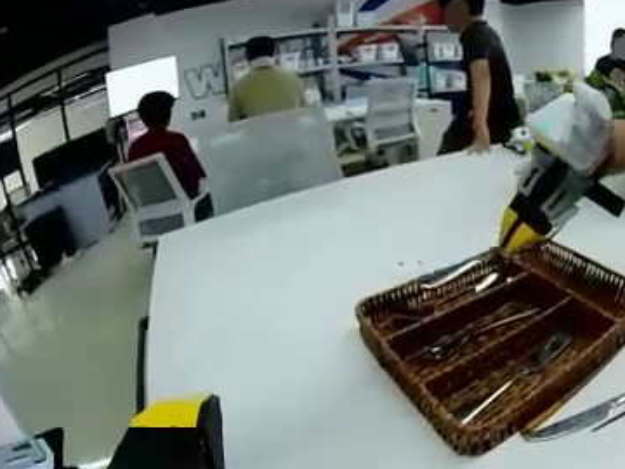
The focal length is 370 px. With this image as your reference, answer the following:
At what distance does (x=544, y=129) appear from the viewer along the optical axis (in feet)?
0.89

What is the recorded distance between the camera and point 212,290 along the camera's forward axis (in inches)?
27.37

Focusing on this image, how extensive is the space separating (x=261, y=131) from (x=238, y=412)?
939 mm

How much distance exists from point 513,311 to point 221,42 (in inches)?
206.55

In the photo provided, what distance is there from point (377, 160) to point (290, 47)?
9.146ft

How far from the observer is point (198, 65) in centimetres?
464.1

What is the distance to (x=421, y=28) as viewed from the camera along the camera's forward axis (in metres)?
4.64

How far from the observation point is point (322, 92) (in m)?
5.11

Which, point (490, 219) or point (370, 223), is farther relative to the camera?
point (370, 223)

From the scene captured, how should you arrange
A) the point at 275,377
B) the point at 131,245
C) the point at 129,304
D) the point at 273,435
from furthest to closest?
the point at 131,245
the point at 129,304
the point at 275,377
the point at 273,435

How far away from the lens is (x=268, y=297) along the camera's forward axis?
0.63 metres

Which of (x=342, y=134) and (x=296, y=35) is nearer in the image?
(x=342, y=134)

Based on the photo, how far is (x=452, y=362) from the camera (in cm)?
40.0

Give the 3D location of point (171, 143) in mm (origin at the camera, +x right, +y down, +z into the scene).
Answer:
(-848, -513, 1981)

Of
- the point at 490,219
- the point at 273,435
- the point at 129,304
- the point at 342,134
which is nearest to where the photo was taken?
the point at 273,435

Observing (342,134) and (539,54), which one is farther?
(539,54)

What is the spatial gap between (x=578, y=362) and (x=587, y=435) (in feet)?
0.28

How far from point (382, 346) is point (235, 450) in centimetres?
21.4

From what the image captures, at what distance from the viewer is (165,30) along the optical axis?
169.67 inches

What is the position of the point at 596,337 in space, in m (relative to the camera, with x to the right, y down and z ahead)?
(0.352, 0.135, 0.349)

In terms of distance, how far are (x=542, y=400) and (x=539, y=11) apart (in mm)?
6532

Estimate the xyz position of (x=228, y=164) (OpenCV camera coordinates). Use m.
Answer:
(-0.279, -0.222, 1.151)

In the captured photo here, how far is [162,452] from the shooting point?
3.18 inches
